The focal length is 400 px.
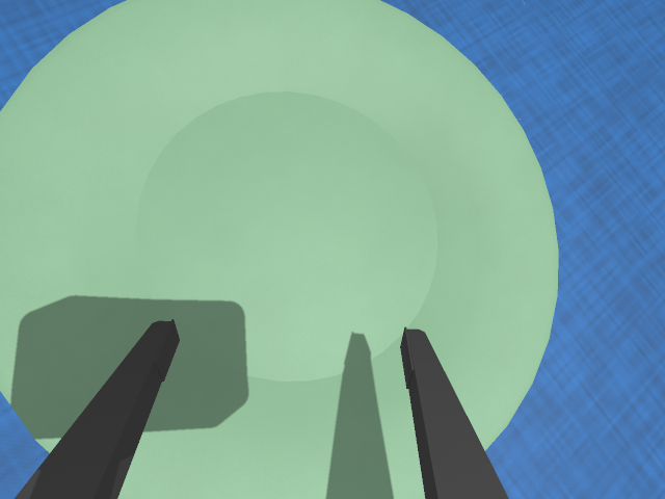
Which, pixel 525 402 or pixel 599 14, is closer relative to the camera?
pixel 525 402

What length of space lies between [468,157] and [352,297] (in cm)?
8.3

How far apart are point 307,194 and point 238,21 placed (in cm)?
8.0

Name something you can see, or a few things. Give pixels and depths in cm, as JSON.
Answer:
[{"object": "plate", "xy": [269, 240], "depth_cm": 16.4}]

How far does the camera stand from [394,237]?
17.5cm

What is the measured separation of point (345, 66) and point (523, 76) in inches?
4.02

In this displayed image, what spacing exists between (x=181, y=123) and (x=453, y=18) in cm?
15.5

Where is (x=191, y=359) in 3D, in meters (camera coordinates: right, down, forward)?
(-0.051, 0.040, 0.147)

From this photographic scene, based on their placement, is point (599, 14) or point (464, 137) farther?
point (599, 14)

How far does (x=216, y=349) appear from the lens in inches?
5.91

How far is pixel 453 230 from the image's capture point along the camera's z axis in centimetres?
17.9

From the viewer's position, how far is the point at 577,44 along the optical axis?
231 mm

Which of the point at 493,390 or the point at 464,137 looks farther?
the point at 464,137

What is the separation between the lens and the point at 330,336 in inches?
6.29

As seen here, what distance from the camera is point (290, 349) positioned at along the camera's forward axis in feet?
0.510

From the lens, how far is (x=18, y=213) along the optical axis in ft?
0.446

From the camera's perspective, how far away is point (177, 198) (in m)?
0.161

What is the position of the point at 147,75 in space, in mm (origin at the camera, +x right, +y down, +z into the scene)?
(-74, -70, 162)
